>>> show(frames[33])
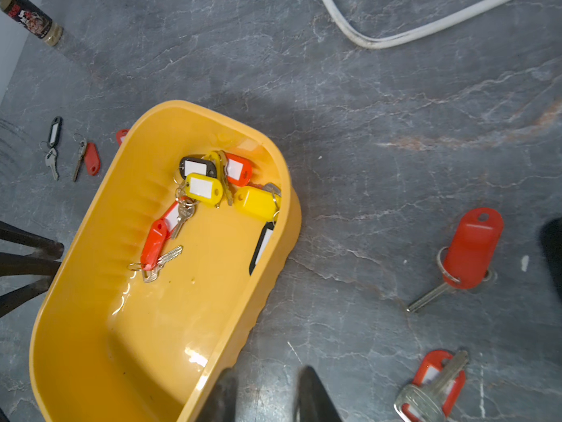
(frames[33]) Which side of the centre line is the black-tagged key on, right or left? left
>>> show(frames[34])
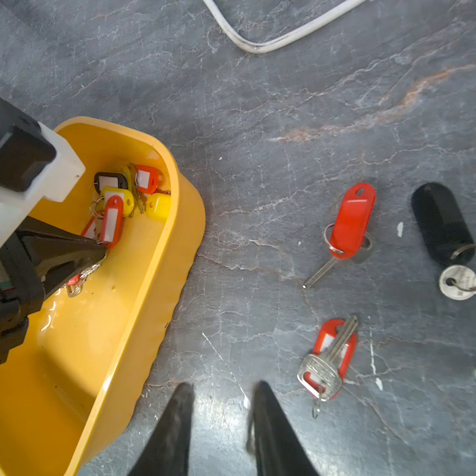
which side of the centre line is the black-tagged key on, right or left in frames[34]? right
